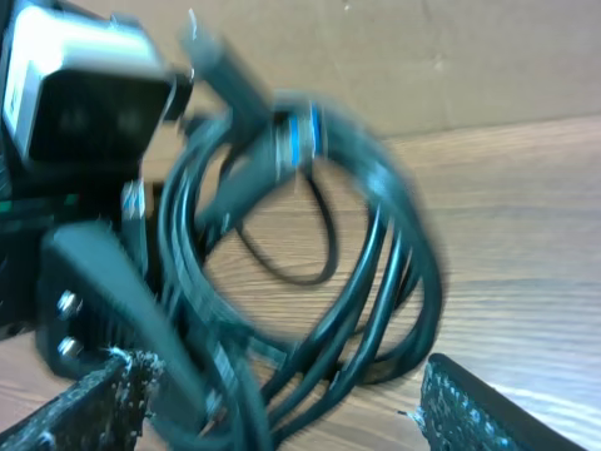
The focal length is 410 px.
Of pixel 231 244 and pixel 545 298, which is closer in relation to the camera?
pixel 545 298

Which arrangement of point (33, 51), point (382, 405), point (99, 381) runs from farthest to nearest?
point (382, 405) → point (33, 51) → point (99, 381)

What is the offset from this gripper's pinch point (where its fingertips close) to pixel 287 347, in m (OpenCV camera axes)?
(-0.001, -0.001, 0.017)

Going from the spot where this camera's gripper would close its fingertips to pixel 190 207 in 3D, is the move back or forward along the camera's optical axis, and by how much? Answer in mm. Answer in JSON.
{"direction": "forward", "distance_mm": 34}

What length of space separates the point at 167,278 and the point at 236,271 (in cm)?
49.2

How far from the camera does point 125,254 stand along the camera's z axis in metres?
0.142

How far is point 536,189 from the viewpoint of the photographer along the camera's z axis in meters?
0.500

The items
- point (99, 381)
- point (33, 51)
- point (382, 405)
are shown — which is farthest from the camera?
point (382, 405)

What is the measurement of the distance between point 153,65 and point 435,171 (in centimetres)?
51.9

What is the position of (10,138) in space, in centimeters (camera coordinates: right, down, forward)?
(-9.6, -2.9, 13.1)

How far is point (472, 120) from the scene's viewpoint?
1.998 ft

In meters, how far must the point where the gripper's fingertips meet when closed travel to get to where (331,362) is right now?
0.016

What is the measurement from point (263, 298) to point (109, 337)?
420 millimetres

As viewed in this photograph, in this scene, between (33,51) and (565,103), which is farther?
(565,103)

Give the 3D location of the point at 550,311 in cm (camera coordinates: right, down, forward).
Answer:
(24.6, 8.5, 40.4)

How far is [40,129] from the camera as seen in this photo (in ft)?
0.404

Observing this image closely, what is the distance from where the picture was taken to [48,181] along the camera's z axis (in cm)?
14.2

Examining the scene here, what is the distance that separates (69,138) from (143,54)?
3.7cm

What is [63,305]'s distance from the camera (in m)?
0.143

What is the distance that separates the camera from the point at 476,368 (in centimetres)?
39.7

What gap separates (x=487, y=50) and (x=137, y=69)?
20.51 inches

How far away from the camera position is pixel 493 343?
1.328 ft

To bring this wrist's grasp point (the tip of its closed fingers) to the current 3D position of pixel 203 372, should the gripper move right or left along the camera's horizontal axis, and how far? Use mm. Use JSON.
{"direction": "left", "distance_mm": 28}

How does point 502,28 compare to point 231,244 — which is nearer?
point 502,28

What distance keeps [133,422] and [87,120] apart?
0.318 ft

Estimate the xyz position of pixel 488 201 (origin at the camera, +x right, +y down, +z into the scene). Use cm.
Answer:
(23.8, -3.1, 51.7)

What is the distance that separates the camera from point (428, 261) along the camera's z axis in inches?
3.88
